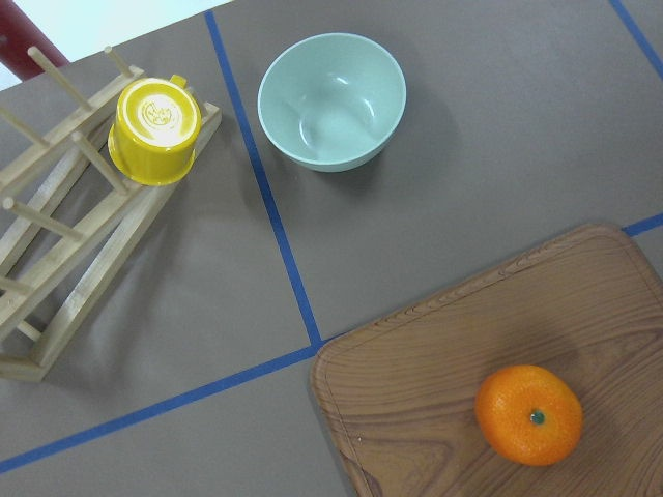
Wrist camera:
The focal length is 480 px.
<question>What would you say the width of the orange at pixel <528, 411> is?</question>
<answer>About 7.2 centimetres, judging by the image.</answer>
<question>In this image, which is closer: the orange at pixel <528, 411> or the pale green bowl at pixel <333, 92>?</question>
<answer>That's the orange.</answer>
